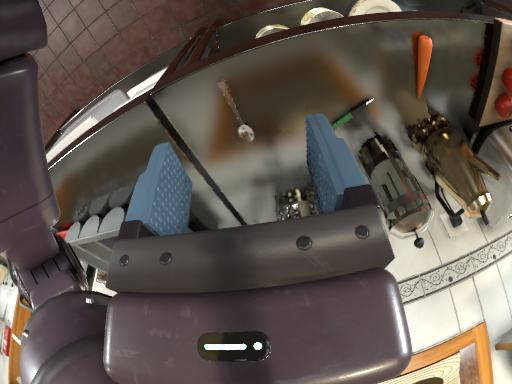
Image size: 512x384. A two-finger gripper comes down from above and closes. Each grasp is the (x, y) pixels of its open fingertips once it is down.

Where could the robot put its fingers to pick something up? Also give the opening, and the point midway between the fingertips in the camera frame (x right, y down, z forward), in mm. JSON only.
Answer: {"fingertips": [[407, 61], [434, 62]], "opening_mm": 64, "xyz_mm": [280, -221, 269]}

